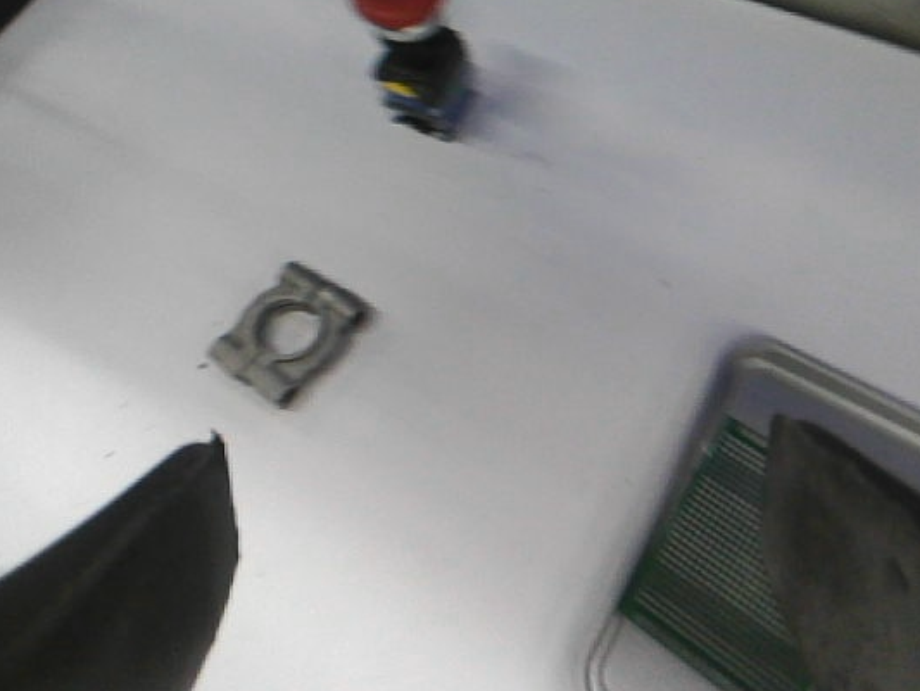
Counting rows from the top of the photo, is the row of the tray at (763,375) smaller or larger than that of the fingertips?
smaller
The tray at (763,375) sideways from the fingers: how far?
right by 4 in
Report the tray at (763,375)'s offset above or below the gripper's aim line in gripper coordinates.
down by 3 in
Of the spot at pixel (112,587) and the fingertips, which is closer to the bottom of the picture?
the spot at pixel (112,587)
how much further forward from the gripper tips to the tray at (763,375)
7 in
